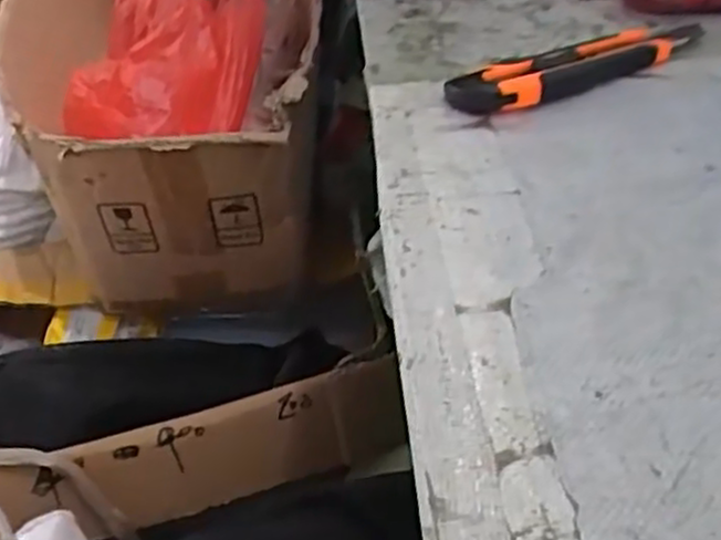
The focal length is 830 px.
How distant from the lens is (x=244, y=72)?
0.767m

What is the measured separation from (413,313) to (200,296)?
0.452m

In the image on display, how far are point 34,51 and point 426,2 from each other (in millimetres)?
418

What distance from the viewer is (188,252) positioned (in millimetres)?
729

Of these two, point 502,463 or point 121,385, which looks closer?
point 502,463

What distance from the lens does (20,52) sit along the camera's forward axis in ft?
2.603

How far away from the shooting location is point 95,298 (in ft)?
2.667

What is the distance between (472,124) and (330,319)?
429mm

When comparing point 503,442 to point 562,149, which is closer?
point 503,442

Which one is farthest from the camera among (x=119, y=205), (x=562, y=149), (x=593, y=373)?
(x=119, y=205)

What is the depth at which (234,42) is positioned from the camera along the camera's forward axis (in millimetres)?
773

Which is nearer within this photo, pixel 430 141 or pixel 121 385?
pixel 430 141

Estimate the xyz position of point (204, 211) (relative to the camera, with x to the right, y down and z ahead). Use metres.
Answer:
(-0.132, -0.049, 0.693)

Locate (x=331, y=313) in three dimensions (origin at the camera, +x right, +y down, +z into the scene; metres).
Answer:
(-0.031, 0.046, 0.865)

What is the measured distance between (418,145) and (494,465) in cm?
21.0

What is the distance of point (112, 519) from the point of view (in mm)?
680

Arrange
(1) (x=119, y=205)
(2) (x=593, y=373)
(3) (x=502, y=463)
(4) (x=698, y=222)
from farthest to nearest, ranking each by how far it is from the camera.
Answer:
(1) (x=119, y=205) > (4) (x=698, y=222) > (2) (x=593, y=373) > (3) (x=502, y=463)

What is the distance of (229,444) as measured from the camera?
704 millimetres

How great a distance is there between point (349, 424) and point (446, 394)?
39.2 centimetres

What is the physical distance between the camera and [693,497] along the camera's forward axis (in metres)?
0.302

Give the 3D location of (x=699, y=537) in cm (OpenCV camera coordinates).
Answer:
(11.9, 9.4, 29.0)

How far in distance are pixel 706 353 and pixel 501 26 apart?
297 millimetres

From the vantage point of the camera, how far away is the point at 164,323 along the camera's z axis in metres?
0.871
